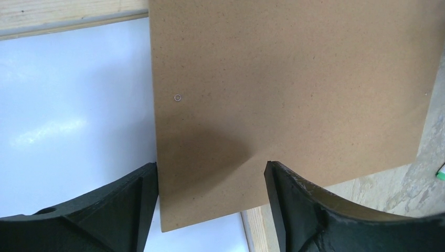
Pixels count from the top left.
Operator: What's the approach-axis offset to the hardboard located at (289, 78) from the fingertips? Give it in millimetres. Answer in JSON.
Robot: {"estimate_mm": 61}
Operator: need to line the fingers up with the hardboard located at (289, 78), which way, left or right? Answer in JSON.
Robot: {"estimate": "right"}
